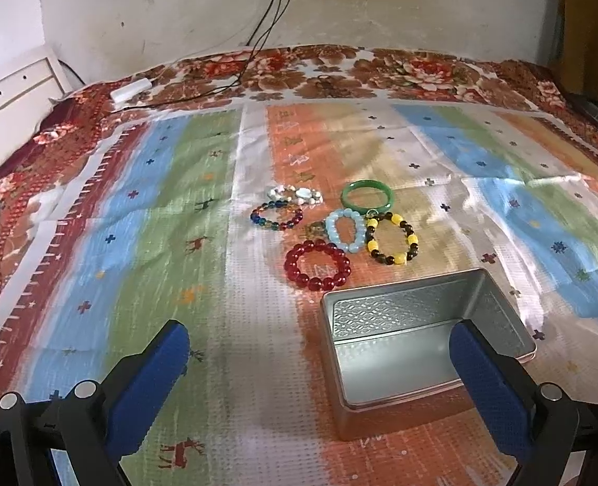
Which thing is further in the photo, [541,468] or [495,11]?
[495,11]

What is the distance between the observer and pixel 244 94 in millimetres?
809

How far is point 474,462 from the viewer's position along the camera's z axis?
0.16 m

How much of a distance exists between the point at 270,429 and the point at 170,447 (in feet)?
0.25

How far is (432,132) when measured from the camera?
2.001 ft

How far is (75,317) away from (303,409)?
0.26m

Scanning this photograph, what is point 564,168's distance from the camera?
0.51 metres

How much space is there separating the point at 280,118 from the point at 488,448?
26.45 inches

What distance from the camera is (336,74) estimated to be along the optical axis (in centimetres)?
88.7

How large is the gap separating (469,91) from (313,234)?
87.0cm

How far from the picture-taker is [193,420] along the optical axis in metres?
0.21

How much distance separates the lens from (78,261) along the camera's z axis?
1.143ft

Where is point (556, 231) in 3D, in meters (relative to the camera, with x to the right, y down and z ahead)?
(0.380, -0.015, 0.365)

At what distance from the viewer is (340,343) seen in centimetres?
26.3

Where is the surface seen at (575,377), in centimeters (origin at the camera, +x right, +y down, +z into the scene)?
(24.1, 12.2, 18.7)

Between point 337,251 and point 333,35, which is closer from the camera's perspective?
point 337,251

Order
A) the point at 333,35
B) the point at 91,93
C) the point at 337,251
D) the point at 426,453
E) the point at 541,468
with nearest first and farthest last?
the point at 541,468, the point at 426,453, the point at 337,251, the point at 91,93, the point at 333,35
